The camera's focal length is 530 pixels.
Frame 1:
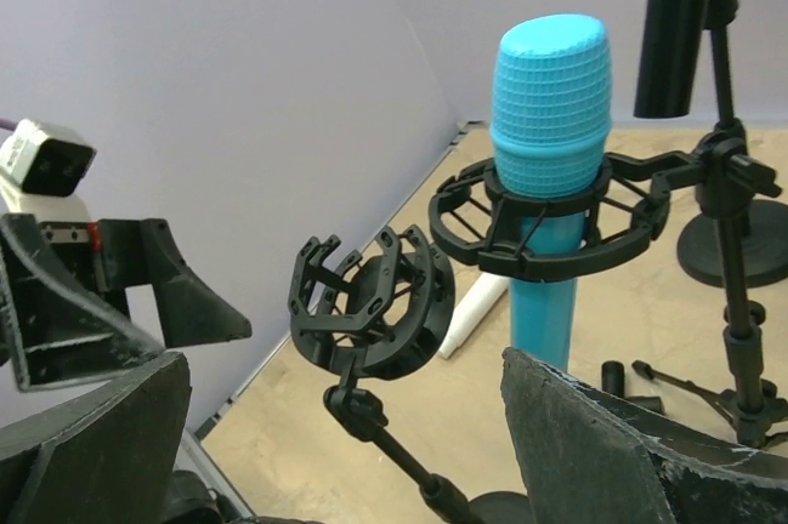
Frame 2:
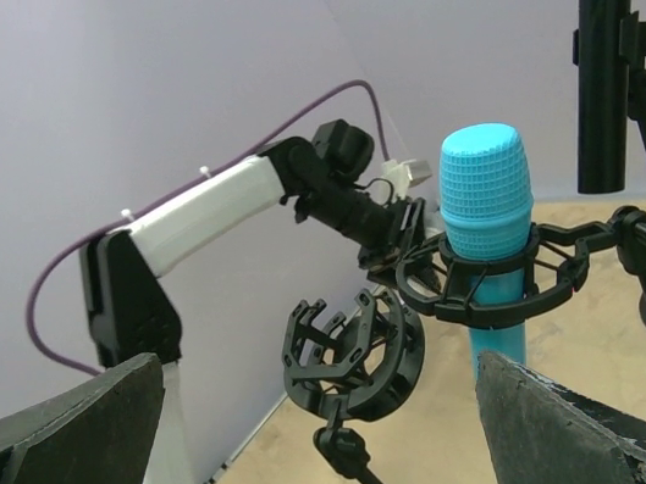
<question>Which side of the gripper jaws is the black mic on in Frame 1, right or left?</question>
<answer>right</answer>
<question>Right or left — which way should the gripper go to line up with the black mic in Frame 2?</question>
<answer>right</answer>
